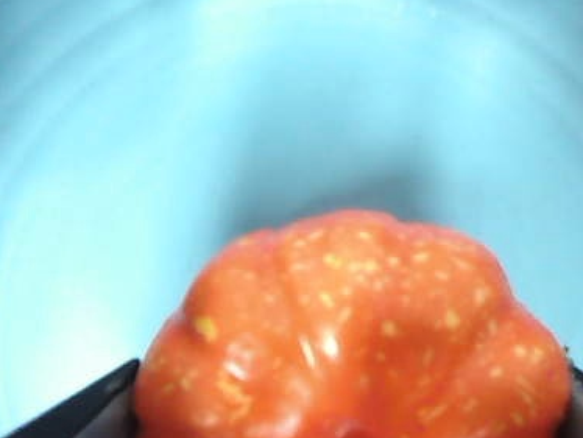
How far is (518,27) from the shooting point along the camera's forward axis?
0.162 meters

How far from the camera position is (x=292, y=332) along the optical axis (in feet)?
0.349

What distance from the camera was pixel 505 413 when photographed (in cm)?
10.3

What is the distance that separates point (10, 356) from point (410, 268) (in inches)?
4.36

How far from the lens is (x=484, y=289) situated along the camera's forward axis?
0.360 feet

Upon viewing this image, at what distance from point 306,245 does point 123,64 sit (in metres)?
0.082

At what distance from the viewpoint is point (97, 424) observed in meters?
0.105

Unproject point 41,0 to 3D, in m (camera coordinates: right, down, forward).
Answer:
(-0.053, -0.047, 0.158)

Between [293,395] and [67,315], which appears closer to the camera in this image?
[293,395]

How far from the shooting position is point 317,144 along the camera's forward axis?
6.84 inches

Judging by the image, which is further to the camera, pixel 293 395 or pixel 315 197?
pixel 315 197

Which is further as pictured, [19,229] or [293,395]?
[19,229]

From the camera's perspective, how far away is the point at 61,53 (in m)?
0.165

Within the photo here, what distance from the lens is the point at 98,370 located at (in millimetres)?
175

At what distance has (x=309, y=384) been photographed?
0.341ft

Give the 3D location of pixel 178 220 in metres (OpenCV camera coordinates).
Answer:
(-0.028, 0.000, 0.176)

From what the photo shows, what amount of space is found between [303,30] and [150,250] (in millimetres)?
65

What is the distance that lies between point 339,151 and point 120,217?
0.183 feet

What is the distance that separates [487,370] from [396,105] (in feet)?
0.275

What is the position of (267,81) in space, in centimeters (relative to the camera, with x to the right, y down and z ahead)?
(-0.6, -3.3, 17.4)

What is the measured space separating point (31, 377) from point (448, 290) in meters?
0.113
